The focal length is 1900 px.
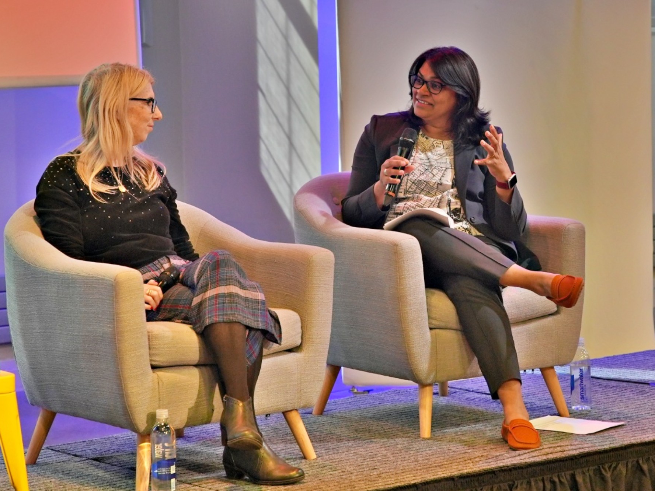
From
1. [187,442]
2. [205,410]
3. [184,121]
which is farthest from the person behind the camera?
[184,121]

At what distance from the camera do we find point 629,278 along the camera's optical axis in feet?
32.1

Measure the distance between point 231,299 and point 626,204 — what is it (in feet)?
15.7

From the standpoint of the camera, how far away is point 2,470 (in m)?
5.82

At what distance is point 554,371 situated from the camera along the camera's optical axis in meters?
6.84

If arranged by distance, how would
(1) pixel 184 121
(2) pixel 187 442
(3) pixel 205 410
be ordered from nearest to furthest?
(3) pixel 205 410
(2) pixel 187 442
(1) pixel 184 121

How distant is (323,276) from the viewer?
577cm

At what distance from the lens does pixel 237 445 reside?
4972 millimetres

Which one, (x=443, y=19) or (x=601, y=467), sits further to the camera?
(x=443, y=19)

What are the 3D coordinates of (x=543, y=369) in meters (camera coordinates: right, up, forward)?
(0.78, -0.45, 6.82)

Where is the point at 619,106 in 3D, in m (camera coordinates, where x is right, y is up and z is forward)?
(1.47, 0.70, 9.59)

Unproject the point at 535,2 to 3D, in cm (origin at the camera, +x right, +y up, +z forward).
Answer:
(100, 117, 912)

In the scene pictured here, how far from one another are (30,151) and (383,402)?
3295 millimetres

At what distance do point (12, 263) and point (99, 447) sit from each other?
105 cm

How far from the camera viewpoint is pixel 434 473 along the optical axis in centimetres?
530

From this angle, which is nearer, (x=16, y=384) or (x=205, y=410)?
(x=205, y=410)

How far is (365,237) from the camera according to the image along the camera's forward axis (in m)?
6.32

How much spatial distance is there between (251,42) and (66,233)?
3199 mm

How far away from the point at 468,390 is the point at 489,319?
1813 millimetres

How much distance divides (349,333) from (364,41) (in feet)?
6.62

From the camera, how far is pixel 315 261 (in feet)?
18.8

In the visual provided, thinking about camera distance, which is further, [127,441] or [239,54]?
[239,54]

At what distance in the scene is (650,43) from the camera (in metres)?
9.62
